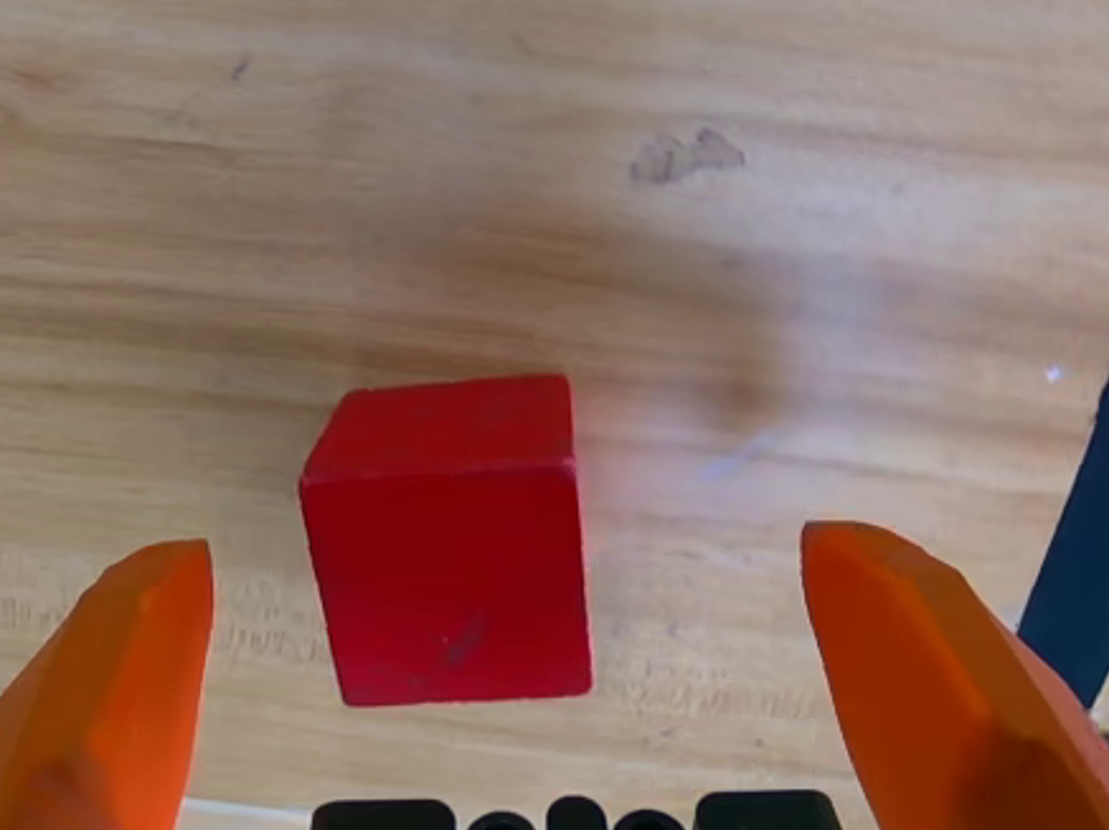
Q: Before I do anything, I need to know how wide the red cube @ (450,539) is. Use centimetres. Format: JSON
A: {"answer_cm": 4.0}
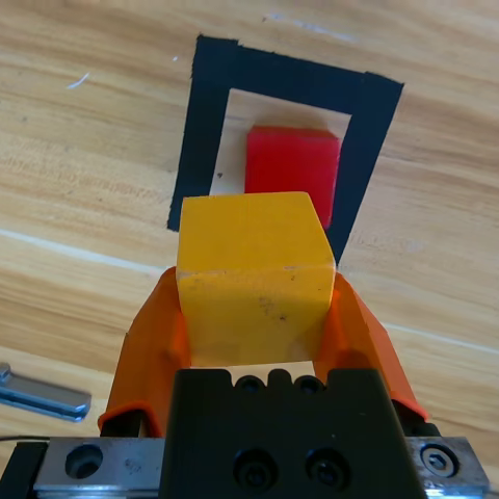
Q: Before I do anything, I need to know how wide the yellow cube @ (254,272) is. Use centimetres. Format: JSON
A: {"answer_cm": 4.4}
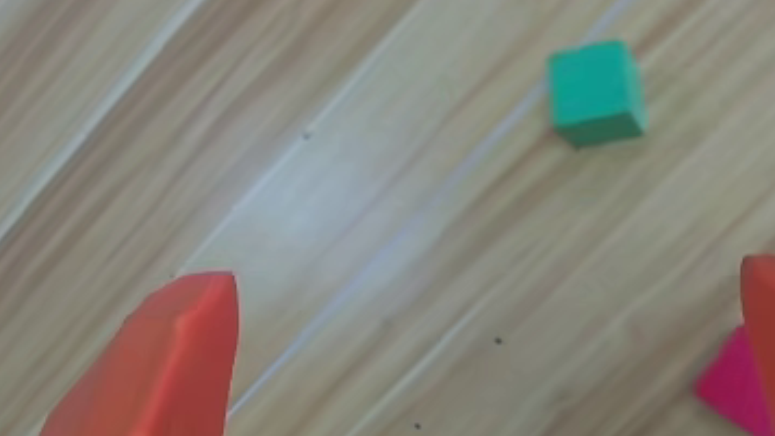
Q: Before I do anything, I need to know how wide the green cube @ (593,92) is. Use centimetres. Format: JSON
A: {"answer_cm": 4.7}
